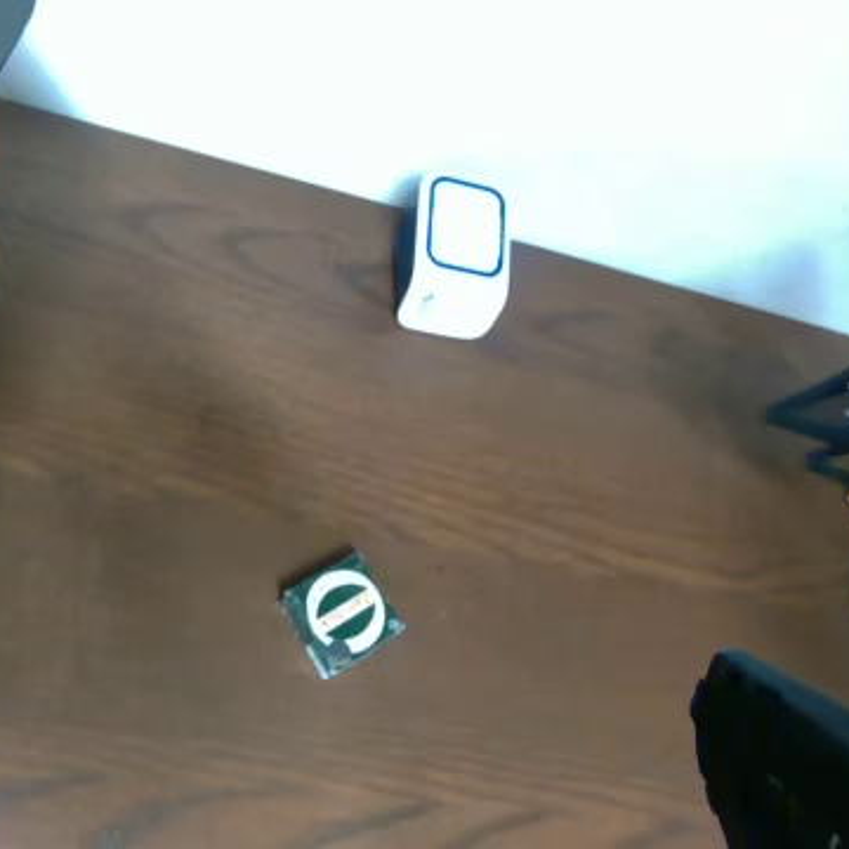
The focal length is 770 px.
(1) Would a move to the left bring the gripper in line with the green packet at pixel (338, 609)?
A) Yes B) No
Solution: B
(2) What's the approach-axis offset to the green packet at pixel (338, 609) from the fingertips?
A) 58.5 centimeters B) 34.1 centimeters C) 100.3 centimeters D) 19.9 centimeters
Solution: B
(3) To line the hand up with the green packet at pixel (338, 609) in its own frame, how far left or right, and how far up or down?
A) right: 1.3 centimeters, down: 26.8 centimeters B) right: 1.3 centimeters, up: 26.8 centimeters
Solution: A
